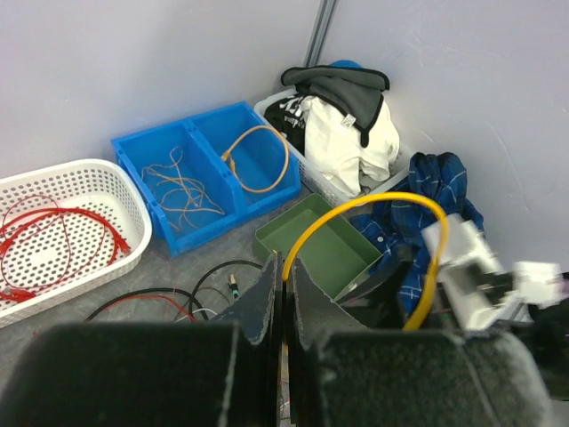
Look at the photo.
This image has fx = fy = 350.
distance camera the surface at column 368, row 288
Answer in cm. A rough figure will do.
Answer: Roughly 30 centimetres.
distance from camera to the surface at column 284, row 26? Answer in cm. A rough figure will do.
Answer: 78 centimetres.
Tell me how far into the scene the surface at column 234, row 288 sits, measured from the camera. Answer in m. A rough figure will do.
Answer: That's 0.65 metres.
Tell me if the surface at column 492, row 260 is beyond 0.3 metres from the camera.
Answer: No
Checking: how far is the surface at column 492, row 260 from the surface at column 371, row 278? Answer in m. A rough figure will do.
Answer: I'd say 0.12 metres.
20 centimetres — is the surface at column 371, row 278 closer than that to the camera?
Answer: No
